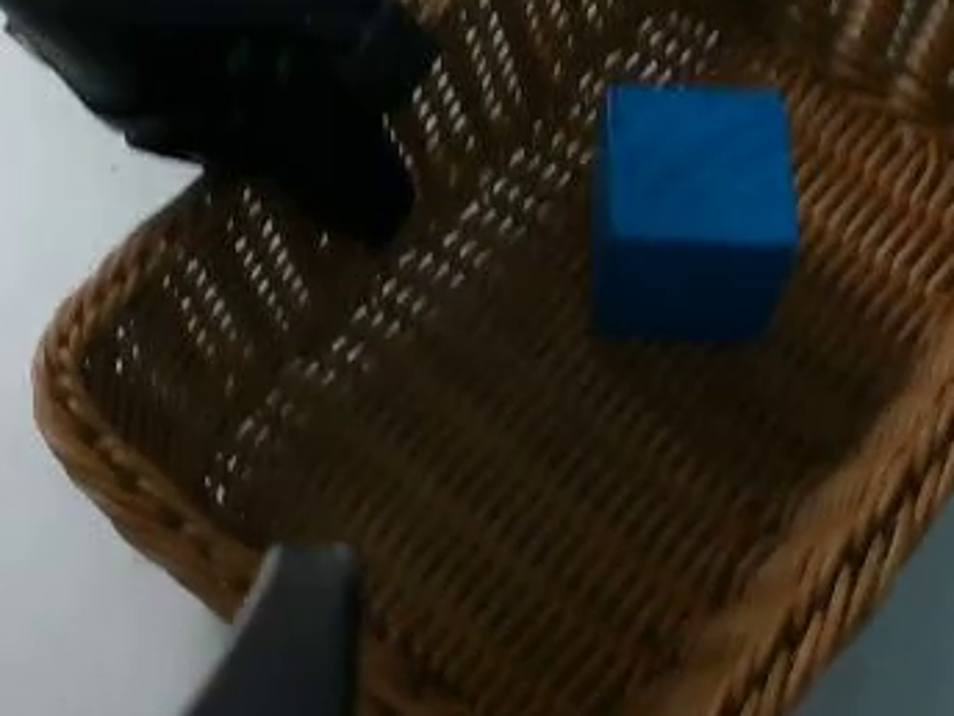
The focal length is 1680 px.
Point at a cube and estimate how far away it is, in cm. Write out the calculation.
Position in the image: (697, 206)
Endpoints: (696, 87), (696, 342)
Span in the image = 342 − 87 = 255 px
Physical span ≈ 7.7 cm
Distance = focal length × physical span / span in the image = 1680 × 7.7 / 255 = 50.7 cm
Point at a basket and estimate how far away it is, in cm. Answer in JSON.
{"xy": [123, 456], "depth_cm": 42.8}
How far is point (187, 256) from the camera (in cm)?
46.9
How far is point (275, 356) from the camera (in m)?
0.506
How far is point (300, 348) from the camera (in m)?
0.511
